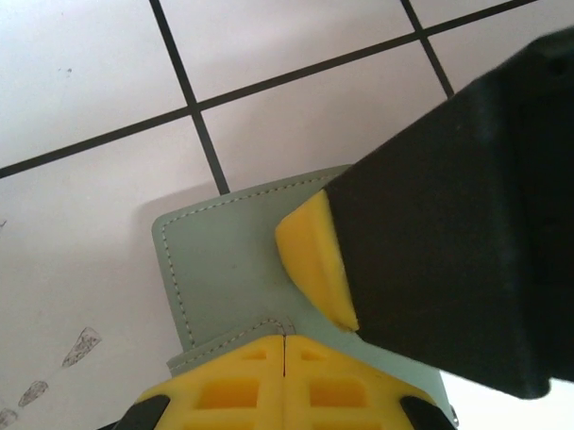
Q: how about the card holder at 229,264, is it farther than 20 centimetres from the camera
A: No.
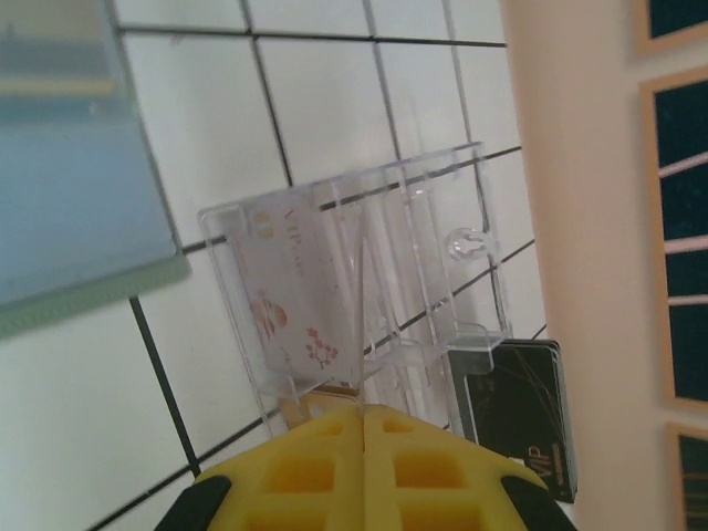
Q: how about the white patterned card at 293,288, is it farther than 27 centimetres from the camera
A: No.
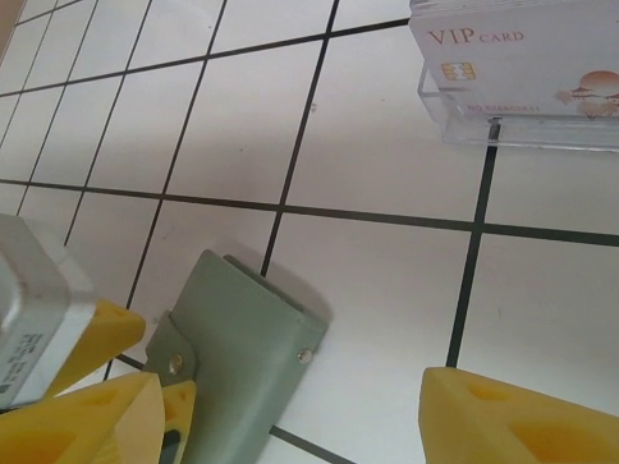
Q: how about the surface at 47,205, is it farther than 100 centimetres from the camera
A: No.
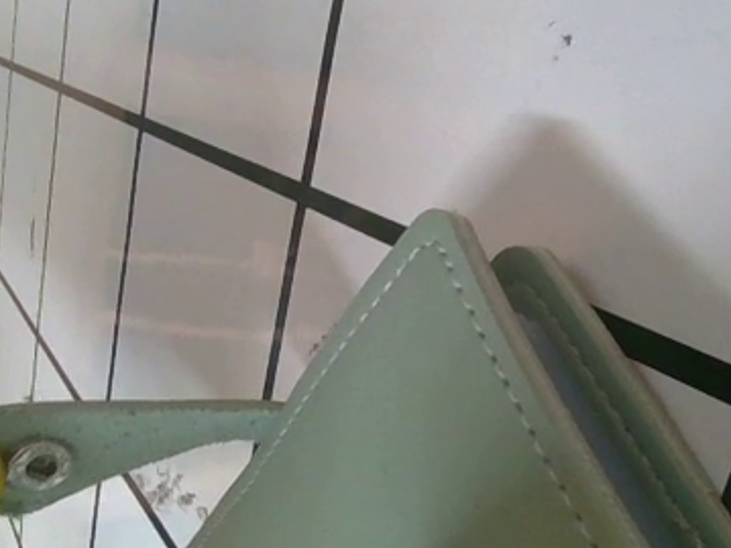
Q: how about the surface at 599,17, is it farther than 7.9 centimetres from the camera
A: Yes.
